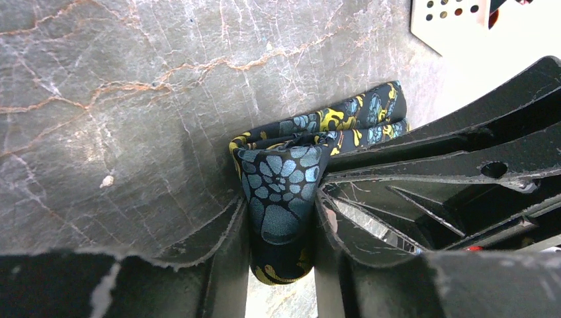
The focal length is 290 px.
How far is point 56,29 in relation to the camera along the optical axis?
84mm

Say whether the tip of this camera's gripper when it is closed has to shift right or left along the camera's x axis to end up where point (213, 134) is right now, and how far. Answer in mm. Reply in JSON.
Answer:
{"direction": "left", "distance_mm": 32}

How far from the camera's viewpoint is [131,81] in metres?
0.103

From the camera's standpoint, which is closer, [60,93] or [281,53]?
[60,93]

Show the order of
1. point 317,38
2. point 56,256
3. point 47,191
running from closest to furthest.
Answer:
point 56,256 < point 47,191 < point 317,38

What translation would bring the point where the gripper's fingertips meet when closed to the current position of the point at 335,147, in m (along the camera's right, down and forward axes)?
(0.037, -0.027, 0.047)

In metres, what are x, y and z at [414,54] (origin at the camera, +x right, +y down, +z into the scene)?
(0.181, -0.147, 0.398)

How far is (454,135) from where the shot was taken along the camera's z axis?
0.465 feet

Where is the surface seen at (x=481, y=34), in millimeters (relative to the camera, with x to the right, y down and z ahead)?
(231, -147, 332)

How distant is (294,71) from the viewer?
18.0cm

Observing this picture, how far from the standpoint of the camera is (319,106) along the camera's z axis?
8.19 inches

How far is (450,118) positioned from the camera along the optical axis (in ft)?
0.484

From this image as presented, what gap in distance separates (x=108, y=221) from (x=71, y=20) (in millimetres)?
66

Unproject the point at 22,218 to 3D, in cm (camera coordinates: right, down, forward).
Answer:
(-7.7, 1.7, 8.3)

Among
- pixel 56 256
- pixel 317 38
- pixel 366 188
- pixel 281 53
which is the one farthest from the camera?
pixel 317 38

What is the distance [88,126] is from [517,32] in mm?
773

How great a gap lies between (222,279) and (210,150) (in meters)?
0.071

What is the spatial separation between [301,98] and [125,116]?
113 millimetres

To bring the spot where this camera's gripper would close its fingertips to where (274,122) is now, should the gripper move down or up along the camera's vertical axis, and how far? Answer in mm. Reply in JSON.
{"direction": "up", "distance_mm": 40}

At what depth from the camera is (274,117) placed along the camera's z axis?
6.67 inches

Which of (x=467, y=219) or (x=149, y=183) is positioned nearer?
(x=149, y=183)

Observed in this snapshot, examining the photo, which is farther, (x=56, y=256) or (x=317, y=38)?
(x=317, y=38)

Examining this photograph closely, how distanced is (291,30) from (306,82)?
0.034m

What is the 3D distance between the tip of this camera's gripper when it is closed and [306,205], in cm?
3.0

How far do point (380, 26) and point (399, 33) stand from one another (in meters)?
0.066

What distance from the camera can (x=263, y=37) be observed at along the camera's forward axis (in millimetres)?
155

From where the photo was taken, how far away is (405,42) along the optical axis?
1.164ft
